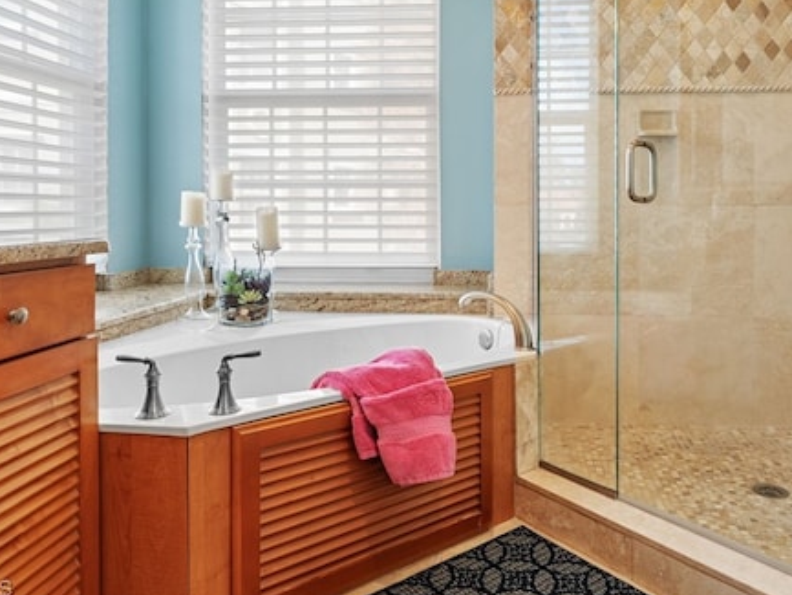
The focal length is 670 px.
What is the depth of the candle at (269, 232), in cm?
257.4
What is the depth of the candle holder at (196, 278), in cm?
277.0
